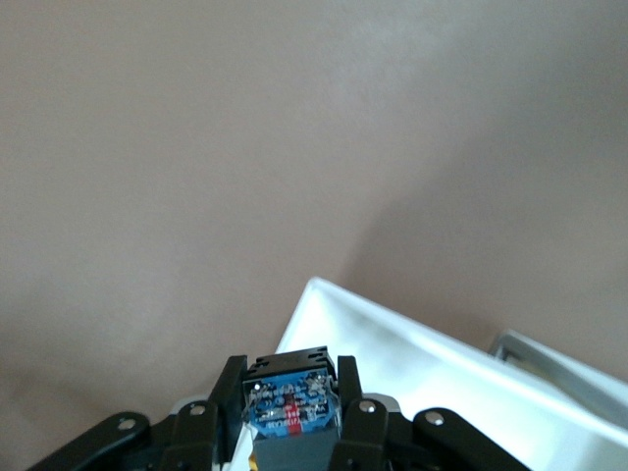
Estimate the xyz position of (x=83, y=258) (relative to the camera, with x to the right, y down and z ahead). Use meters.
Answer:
(-0.189, 0.017, 0.306)

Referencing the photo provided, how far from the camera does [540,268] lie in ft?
1.009

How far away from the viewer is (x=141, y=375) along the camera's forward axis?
1.029 feet

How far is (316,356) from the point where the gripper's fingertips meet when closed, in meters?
0.016

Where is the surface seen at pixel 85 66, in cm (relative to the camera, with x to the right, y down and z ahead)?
(-18.0, -13.3, 29.3)

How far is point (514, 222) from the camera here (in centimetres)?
30.4

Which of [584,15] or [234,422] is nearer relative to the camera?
[234,422]

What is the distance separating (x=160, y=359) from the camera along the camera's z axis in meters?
0.312

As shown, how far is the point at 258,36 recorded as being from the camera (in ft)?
0.959

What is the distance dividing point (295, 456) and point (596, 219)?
0.994ft

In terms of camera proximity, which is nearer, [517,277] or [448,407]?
[448,407]

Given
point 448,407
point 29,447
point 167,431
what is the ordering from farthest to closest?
point 29,447 → point 448,407 → point 167,431

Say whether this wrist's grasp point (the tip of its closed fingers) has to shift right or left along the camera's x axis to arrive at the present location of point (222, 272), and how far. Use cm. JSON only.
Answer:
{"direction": "left", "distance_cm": 6.5}

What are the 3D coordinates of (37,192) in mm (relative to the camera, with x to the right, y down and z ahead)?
(-224, -36, 302)

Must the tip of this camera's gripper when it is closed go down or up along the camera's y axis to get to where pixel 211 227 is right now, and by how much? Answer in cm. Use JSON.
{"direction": "up", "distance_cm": 6.8}

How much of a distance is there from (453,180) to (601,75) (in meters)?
0.141

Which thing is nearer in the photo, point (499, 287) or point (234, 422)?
point (234, 422)

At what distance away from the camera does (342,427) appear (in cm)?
10.9

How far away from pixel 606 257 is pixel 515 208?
0.284 ft

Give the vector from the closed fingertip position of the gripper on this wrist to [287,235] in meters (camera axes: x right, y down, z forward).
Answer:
(-0.012, -0.061, 0.141)

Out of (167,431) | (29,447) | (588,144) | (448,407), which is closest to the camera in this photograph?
(167,431)

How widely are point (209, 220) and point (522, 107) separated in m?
0.263

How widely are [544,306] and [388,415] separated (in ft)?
0.841

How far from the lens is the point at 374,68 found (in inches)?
11.60

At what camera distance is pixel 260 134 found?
0.299m

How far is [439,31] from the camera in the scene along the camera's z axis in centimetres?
29.2
